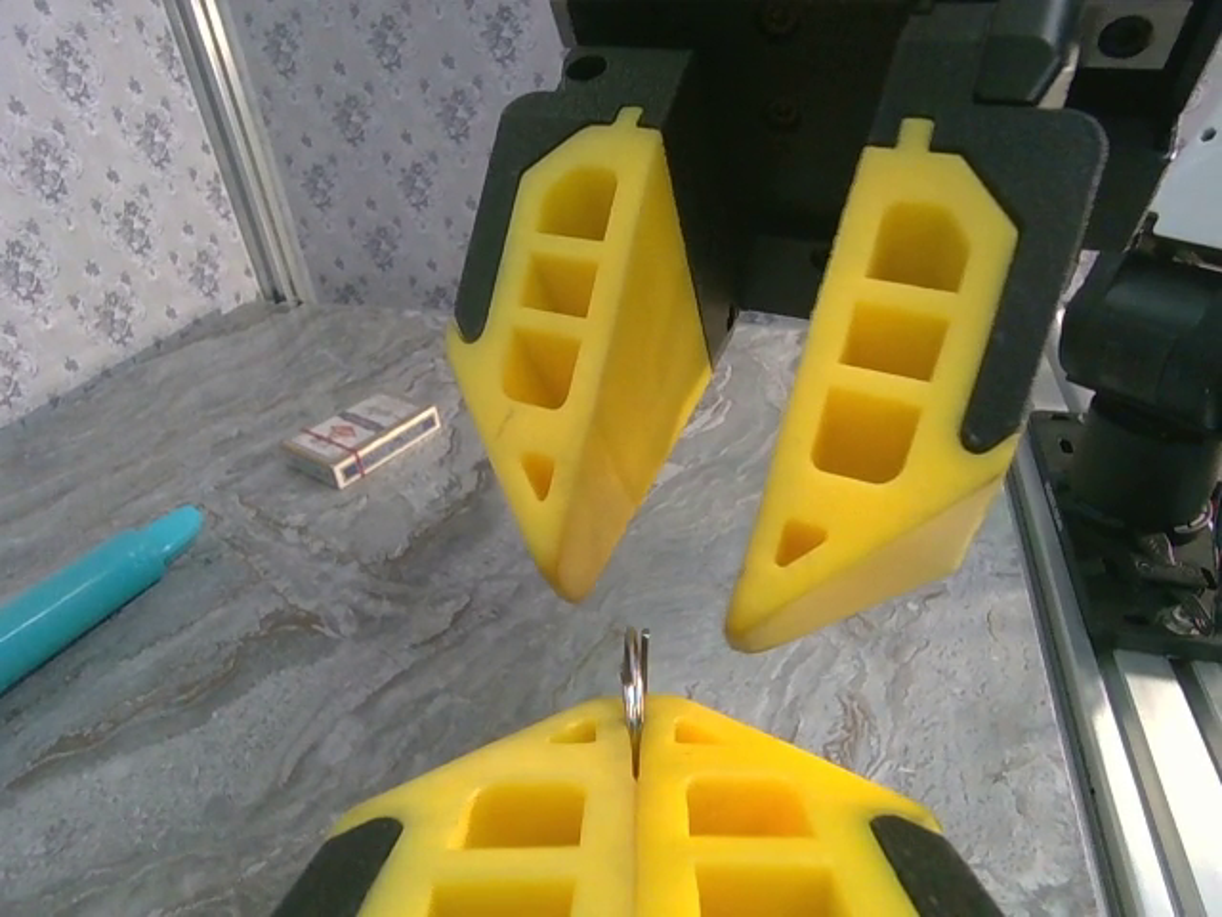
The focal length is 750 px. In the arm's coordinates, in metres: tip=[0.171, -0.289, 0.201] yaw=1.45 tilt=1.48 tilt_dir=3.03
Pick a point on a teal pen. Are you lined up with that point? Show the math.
Teal pen: at (69, 602)
Going straight down, the gripper lands: below the image
Error right in the image ≈ -0.289 m
Error up in the image ≈ 0.211 m
Image right, in the arm's axes = (cos(yaw), sin(yaw)) = (cos(1.45), sin(1.45)) = (0.121, 0.993)
Image up, in the arm's axes = (-sin(yaw), cos(yaw)) = (-0.993, 0.121)
Move = error right × image right + error up × image up = -0.289 × (0.121, 0.993) + 0.211 × (-0.993, 0.121) = (-0.244, -0.261) m
Goal = tip + move = (0.171, -0.289) + (-0.244, -0.261) = (-0.073, -0.550) m
Length of the move = √((-0.244)² + (-0.261)²) = 0.357 m
Lined up (within 0.02 m)? 0.357 ≥ 0.02, so no
